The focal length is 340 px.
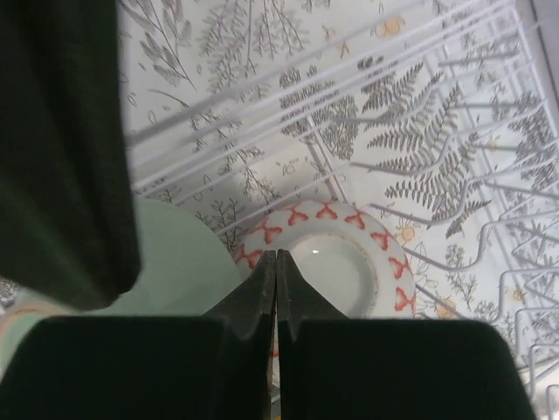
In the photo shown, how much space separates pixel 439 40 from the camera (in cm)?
25.8

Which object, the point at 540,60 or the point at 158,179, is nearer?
the point at 158,179

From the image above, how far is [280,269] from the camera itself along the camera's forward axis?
0.118m

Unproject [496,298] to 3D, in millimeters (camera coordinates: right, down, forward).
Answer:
(183, 72, 287)

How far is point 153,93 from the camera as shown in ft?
0.735

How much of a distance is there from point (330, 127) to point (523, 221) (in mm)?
186

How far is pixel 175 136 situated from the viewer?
0.752ft

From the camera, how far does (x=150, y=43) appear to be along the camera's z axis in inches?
8.71

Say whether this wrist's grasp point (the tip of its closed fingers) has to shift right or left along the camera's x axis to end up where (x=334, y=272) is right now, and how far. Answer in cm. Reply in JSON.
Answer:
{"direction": "right", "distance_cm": 2.7}

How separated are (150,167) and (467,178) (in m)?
0.240

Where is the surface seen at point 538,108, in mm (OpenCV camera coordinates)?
(212, -86, 278)

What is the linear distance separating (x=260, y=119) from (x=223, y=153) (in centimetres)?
3.5

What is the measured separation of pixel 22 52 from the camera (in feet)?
0.113

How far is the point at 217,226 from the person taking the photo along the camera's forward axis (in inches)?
9.42

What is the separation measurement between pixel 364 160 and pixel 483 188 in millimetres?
106

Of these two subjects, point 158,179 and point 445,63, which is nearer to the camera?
point 158,179

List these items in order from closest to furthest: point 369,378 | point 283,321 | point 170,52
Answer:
1. point 369,378
2. point 283,321
3. point 170,52

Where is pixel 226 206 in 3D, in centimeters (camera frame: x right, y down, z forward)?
(-3.7, -0.5, 23.9)

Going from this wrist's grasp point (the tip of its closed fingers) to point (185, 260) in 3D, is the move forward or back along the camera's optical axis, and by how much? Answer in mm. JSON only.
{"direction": "forward", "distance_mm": 22}

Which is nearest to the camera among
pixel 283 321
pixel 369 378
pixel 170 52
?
pixel 369 378

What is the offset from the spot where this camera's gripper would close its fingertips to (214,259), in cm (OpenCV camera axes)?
(-3.1, 0.4, 2.3)

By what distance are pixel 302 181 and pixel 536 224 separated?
0.683 ft

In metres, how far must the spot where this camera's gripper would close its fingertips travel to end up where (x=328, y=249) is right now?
0.029

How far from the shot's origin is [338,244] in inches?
6.47

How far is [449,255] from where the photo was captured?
275 mm

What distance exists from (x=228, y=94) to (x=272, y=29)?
0.180 feet

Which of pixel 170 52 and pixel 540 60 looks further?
pixel 540 60
